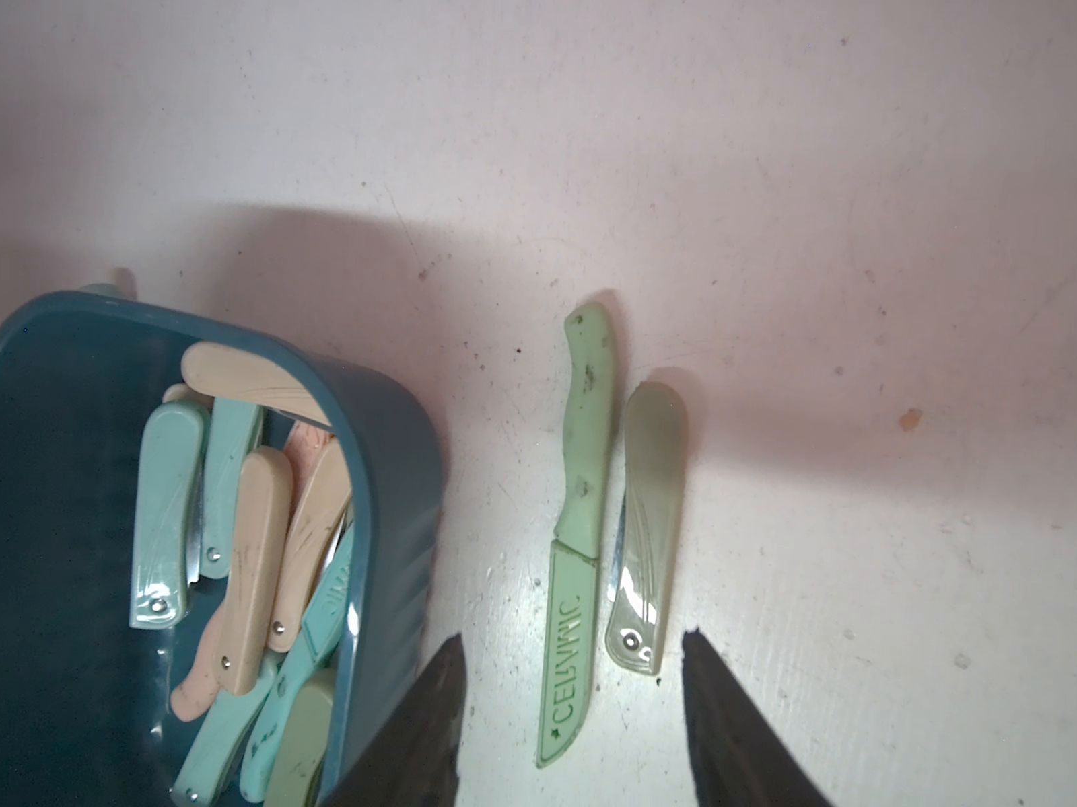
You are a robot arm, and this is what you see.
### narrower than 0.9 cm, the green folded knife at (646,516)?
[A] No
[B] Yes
[A]

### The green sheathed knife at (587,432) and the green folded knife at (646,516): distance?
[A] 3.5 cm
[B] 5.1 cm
[A]

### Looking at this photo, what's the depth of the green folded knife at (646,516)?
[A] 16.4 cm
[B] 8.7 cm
[A]

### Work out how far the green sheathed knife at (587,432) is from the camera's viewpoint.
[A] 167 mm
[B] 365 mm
[A]

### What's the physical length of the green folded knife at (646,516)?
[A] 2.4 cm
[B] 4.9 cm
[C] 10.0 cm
[C]

